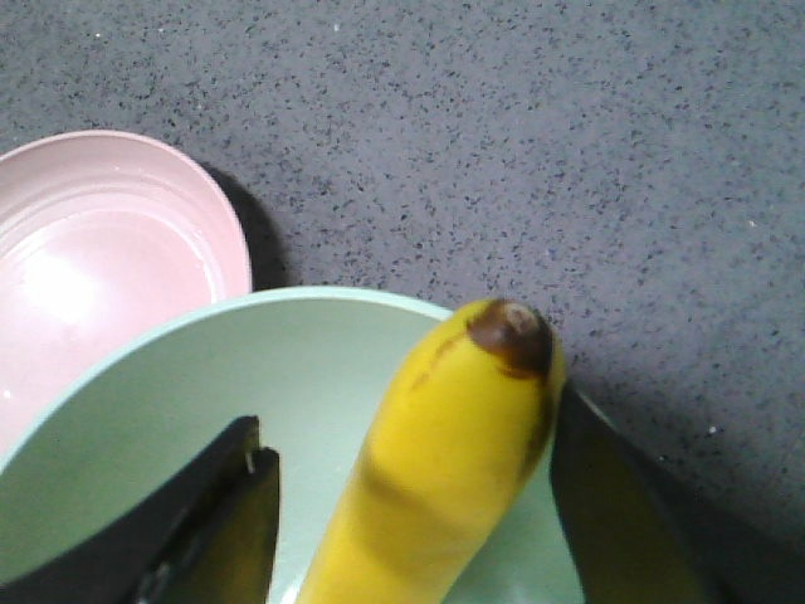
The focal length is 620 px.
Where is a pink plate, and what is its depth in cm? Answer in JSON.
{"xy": [121, 235], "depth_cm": 30.0}
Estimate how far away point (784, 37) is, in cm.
27.4
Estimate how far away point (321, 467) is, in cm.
23.0
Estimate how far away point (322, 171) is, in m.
0.294
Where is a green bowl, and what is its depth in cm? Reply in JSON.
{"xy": [297, 357], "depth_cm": 19.6}
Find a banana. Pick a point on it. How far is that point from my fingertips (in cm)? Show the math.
Where the fingertips would meet: at (414, 457), depth ≈ 11.7 cm
Banana: at (462, 424), depth ≈ 11.3 cm
Ahead = object depth - fingertip depth = 11.3 - 11.7 = -0.4 cm
Right of the fingertips ≈ 0.9 cm
Down from the fingertips ≈ -0.7 cm
Distance = sqrt(ahead^2 + right^2 + down^2) = sqrt((-0.4)^2 + 0.9^2 + (-0.7)^2) = 1.2 cm
